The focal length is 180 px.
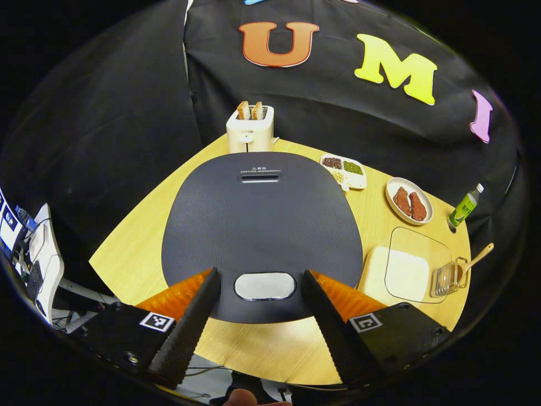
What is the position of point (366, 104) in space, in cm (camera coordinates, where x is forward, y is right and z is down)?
(49.1, 35.1, -40.9)

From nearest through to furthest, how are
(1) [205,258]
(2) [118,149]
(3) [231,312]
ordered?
(3) [231,312]
(1) [205,258]
(2) [118,149]

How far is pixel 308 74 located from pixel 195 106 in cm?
57.7

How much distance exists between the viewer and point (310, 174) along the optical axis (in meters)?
0.205

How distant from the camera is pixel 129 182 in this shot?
0.669 m

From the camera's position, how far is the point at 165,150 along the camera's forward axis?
76.1 centimetres

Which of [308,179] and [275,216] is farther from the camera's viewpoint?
[308,179]

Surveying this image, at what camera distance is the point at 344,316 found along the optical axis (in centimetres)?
7.7

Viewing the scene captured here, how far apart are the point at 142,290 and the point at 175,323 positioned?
301mm

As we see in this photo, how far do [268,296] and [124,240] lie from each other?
0.391 meters

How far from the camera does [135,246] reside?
31.3 centimetres

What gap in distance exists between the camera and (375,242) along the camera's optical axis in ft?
1.123

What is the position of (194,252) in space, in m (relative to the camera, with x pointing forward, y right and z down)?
(0.149, -0.070, 0.052)

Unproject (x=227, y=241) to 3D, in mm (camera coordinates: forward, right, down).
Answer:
(158, -39, 40)

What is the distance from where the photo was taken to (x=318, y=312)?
10.1 cm

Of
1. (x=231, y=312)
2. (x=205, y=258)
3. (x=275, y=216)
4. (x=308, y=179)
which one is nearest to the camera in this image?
(x=231, y=312)

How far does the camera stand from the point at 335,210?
0.181m

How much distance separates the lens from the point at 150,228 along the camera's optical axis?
13.78 inches

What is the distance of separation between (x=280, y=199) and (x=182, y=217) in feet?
0.342

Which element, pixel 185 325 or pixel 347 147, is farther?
pixel 347 147

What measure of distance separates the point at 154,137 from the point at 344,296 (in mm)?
925

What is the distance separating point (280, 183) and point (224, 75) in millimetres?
745

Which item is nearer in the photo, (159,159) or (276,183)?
(276,183)
